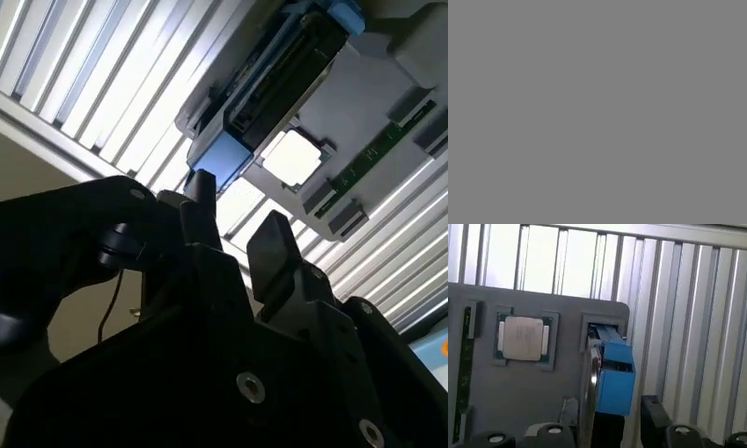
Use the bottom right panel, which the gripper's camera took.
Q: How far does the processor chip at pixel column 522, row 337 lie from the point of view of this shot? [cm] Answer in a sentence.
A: From the lens, the processor chip at pixel column 522, row 337 is about 33.7 centimetres away.
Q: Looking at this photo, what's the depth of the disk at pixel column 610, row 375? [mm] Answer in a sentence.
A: The range from the camera to the disk at pixel column 610, row 375 is 208 millimetres.
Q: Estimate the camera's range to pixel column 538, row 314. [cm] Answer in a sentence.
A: Pixel column 538, row 314 sits 34.3 centimetres from the camera.
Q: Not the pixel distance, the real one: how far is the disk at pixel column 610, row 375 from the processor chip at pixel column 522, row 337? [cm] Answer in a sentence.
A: The distance from the disk at pixel column 610, row 375 to the processor chip at pixel column 522, row 337 is 15.4 centimetres.
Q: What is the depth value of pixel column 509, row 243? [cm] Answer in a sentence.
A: Relative to the camera, pixel column 509, row 243 sits at a depth of 34.3 centimetres.
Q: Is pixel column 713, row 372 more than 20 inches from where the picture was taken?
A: No
